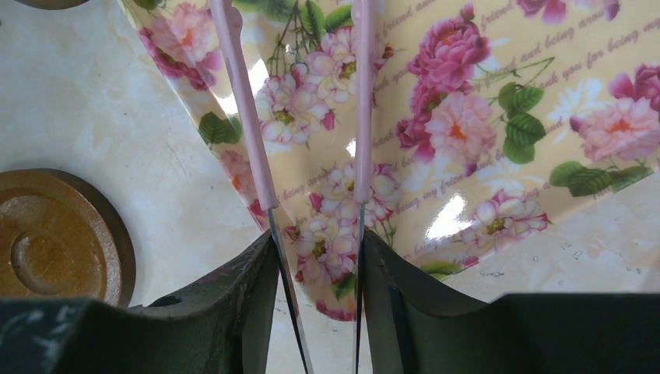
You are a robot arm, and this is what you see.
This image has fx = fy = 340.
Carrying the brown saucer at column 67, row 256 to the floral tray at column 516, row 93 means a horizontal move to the right in the frame.
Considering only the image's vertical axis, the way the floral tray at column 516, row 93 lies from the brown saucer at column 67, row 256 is up.
